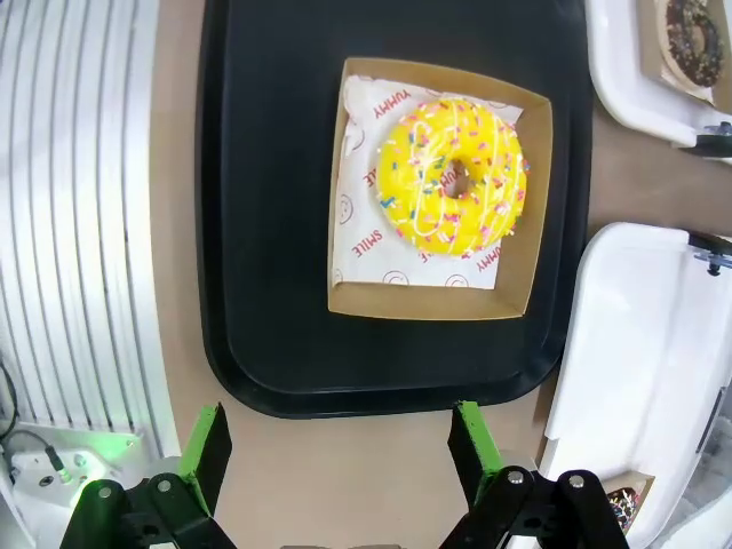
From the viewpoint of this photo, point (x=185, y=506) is 8.0 centimetres away.
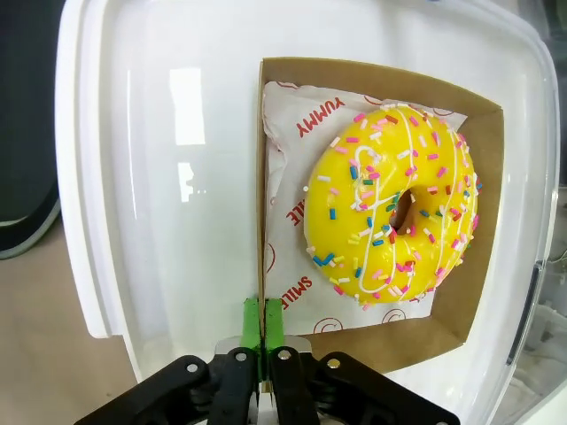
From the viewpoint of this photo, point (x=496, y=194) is 15.0 centimetres away.
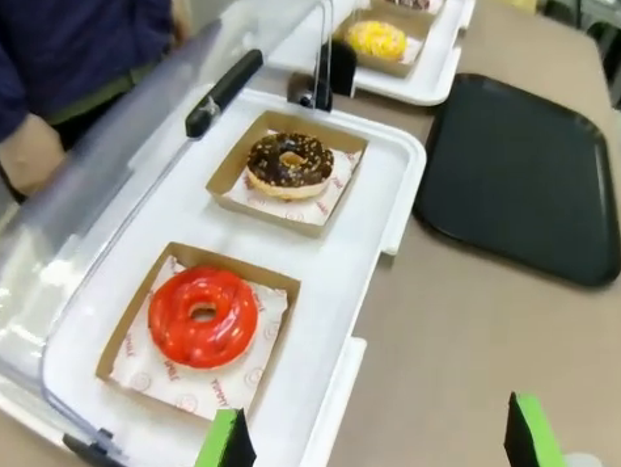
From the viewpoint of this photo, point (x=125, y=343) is 37.9 centimetres away.
